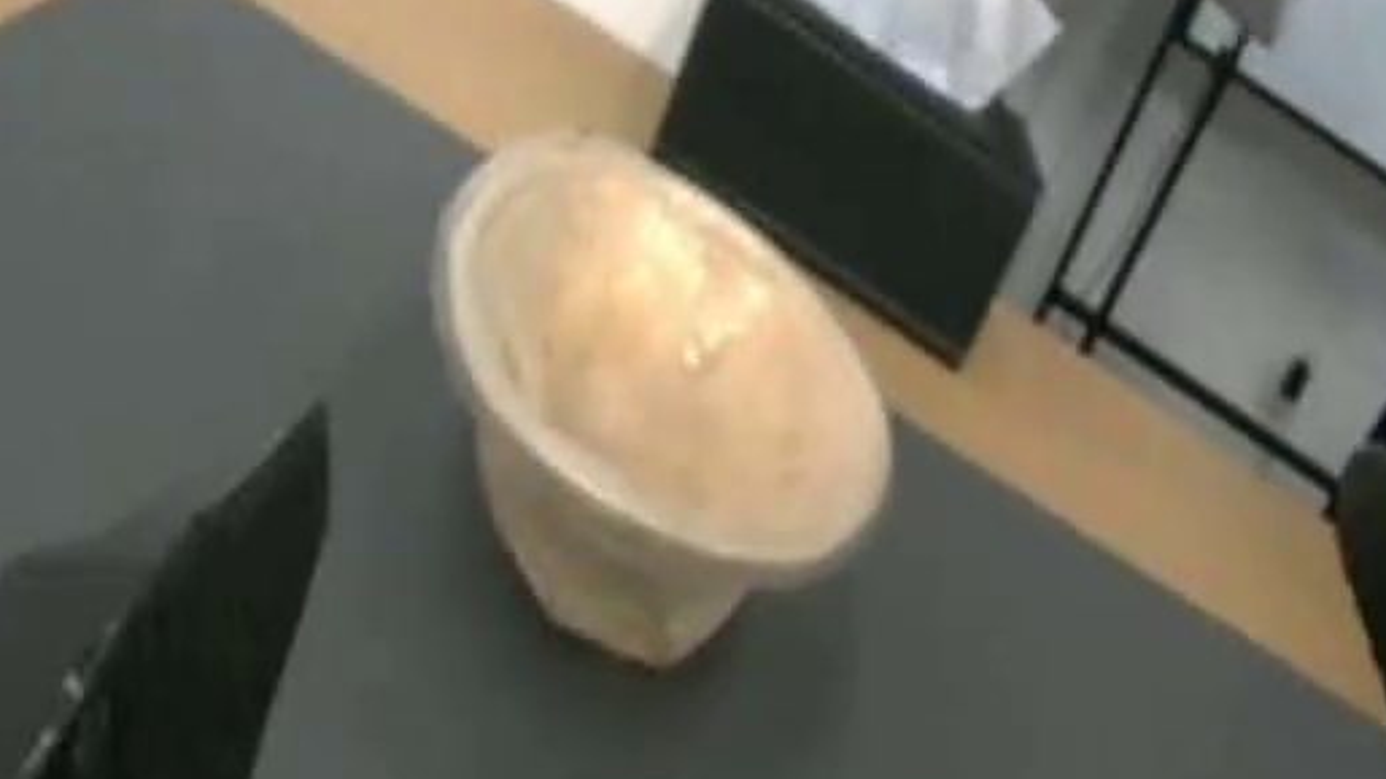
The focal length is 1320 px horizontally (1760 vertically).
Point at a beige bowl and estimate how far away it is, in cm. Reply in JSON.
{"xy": [672, 402], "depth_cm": 47.8}
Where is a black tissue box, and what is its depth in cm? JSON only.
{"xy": [907, 195], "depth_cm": 70.9}
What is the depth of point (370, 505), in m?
0.41
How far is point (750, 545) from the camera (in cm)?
36.0
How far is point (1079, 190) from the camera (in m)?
3.01
